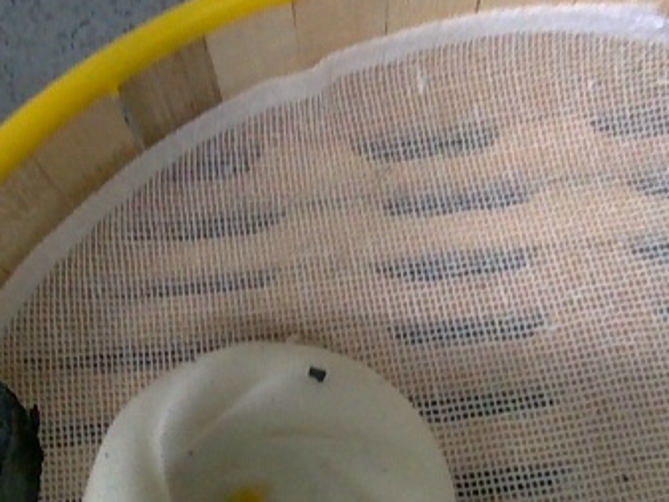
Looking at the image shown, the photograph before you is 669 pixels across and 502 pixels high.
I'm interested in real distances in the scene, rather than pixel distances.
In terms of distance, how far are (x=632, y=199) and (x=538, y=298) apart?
0.026 metres

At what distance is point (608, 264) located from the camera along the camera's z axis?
0.149 meters

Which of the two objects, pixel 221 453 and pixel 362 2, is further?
pixel 362 2

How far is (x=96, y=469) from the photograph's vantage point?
0.365 ft

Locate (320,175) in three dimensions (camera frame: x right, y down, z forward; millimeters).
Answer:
(-3, -15, 156)

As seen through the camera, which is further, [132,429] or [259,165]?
[259,165]

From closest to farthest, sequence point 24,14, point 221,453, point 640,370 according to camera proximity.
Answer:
1. point 221,453
2. point 640,370
3. point 24,14

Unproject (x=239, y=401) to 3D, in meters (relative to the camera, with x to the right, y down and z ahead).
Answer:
(-0.013, 0.021, 0.110)

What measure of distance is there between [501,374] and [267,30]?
0.241 ft

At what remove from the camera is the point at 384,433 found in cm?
11.1

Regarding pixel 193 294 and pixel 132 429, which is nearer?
pixel 132 429

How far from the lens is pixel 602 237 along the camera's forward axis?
151mm

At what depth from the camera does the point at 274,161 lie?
155 millimetres

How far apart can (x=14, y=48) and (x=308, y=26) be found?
0.366 ft

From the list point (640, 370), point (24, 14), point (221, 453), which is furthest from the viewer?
point (24, 14)

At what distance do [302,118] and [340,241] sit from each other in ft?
0.082

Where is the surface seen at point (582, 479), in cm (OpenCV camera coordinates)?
(4.1, 3.8, 13.3)

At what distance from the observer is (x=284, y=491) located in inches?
4.04

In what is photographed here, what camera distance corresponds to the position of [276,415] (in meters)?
0.109

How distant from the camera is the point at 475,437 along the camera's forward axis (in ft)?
0.449

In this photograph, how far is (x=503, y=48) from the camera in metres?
0.150

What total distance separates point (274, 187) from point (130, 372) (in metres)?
0.045
